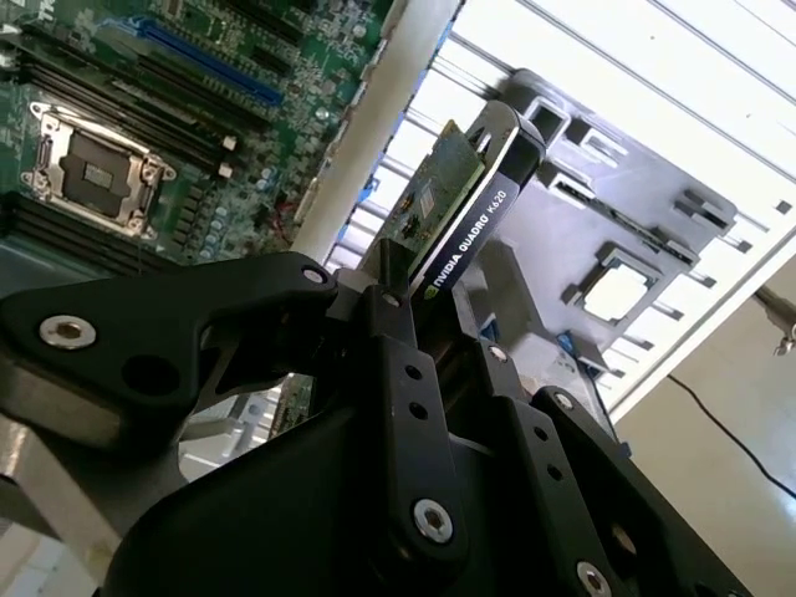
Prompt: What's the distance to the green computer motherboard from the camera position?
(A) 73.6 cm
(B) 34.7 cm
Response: (B) 34.7 cm

